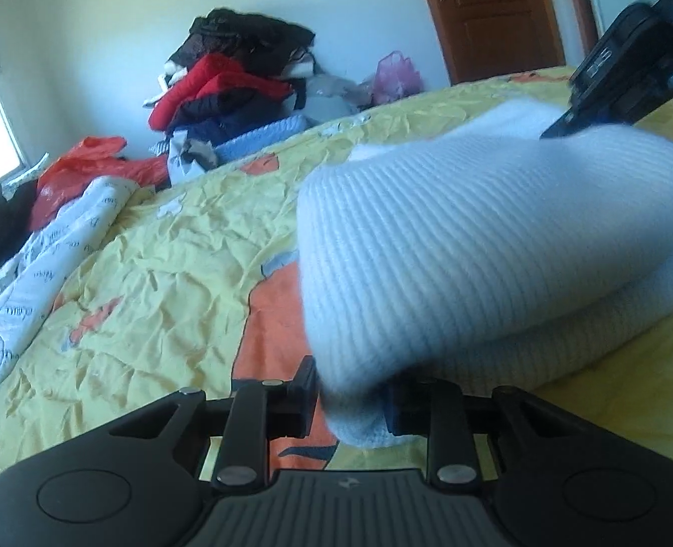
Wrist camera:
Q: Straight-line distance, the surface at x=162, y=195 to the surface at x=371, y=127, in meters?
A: 0.442 m
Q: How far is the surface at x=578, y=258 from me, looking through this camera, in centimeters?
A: 11.2 cm
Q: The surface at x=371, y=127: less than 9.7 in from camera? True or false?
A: false
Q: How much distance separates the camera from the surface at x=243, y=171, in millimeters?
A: 558 mm
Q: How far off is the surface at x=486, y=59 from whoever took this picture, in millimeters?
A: 1959 mm
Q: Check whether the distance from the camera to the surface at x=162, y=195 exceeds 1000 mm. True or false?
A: false
